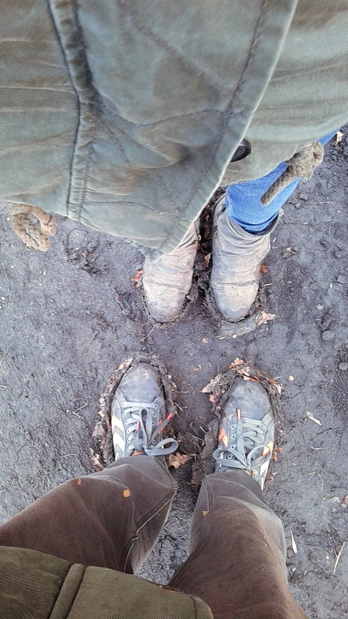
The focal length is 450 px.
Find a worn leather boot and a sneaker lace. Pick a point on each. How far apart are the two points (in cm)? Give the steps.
Worn leather boot: at (236, 264), depth ≈ 84.1 cm
Sneaker lace: at (147, 429), depth ≈ 91.7 cm
Offset in the image plane ≈ 37.3 cm
Depth offset = 91.7 - 84.1 = 7.6 cm
Straight-line distance = sqrt(offset in the image plane^2 + depth offset^2) = sqrt(37.3^2 + 7.6^2) = 38.1 cm
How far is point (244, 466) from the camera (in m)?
0.890
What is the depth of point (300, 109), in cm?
40.0
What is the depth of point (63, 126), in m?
0.359
